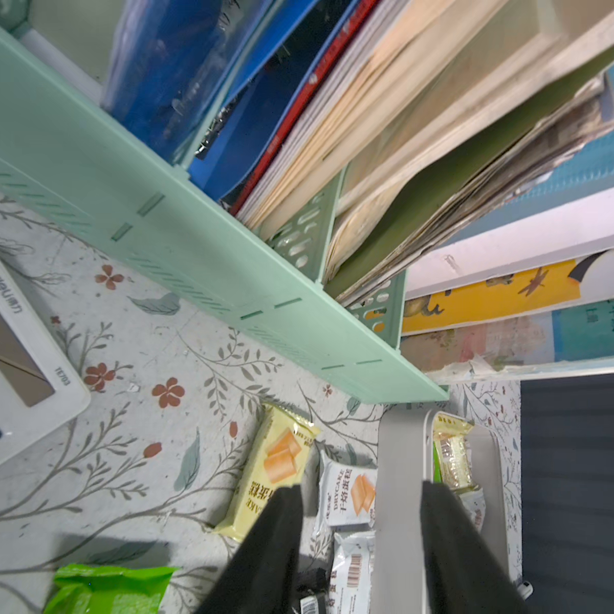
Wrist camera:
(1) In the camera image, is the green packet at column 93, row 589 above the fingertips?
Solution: No
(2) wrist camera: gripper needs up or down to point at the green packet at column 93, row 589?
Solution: Down
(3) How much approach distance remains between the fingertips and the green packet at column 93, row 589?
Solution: Around 20 millimeters
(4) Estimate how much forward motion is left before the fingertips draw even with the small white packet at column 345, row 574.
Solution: Around 86 millimeters
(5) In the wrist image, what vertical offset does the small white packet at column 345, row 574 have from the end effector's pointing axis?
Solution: Down: 203 millimeters
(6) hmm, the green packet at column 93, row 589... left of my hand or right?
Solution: Left
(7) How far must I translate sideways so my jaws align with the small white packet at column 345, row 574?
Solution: Left: 8 millimeters
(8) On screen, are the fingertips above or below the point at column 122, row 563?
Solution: Above
